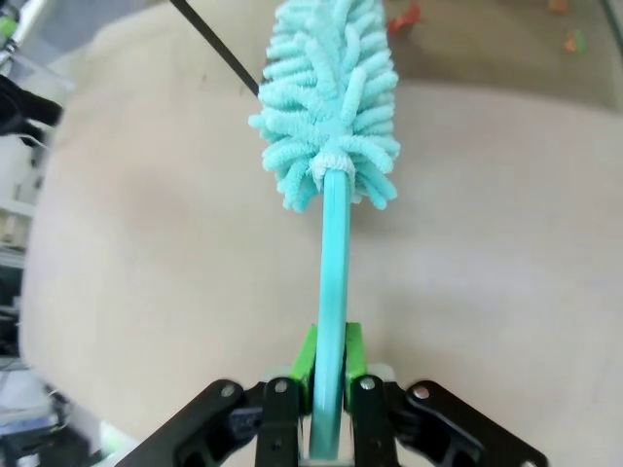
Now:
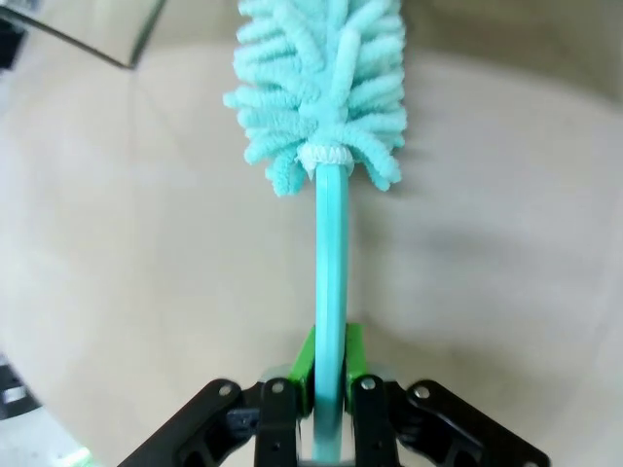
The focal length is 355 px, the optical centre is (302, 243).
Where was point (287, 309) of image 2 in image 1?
[473, 267]
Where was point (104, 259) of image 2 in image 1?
[247, 269]
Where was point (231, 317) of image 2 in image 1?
[421, 287]
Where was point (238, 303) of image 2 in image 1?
[428, 272]
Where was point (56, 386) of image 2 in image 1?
[149, 428]
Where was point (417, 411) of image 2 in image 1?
on the gripper
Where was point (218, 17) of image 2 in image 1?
hidden
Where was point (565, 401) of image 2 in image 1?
out of view
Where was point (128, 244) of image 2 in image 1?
[285, 248]
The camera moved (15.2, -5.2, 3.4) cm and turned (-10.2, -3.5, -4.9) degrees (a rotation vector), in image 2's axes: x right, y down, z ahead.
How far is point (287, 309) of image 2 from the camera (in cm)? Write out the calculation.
Match in image 1: (473, 267)
Lens distortion: too large to triangulate
Estimated depth ≈ 20.5 cm
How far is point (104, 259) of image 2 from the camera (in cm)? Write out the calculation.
Match in image 1: (247, 269)
Lens distortion: too large to triangulate
Estimated depth ≈ 29.4 cm
